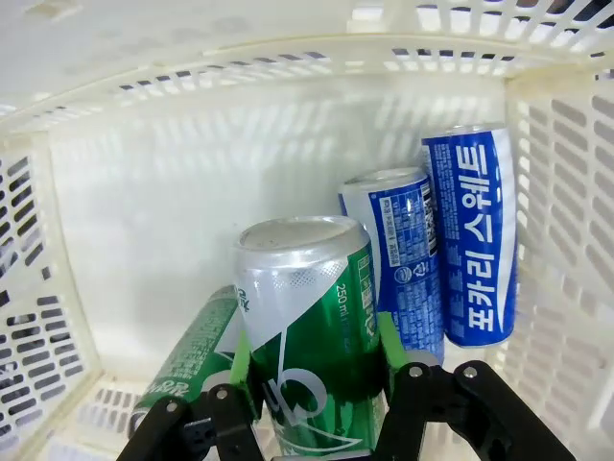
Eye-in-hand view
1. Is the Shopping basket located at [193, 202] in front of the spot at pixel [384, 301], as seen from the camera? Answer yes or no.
No
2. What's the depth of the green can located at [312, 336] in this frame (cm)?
10.7 cm
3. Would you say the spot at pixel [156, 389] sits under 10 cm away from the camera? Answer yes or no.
No
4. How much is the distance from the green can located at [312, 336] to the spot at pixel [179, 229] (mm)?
166 mm
